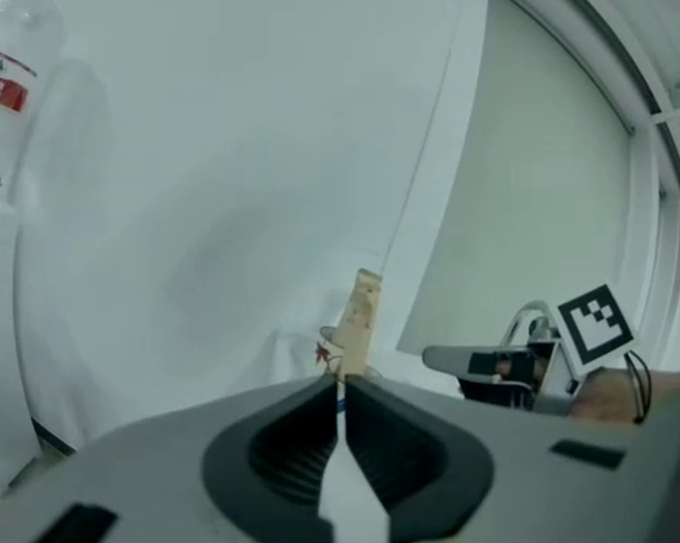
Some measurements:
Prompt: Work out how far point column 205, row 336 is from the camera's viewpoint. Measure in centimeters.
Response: 42.9

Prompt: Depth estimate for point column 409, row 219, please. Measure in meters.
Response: 0.466

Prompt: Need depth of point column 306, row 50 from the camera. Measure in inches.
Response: 15.0

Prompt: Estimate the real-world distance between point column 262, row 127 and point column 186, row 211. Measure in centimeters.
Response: 21.8

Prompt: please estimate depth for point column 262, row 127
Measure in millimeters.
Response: 396

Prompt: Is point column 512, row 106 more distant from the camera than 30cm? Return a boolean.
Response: True

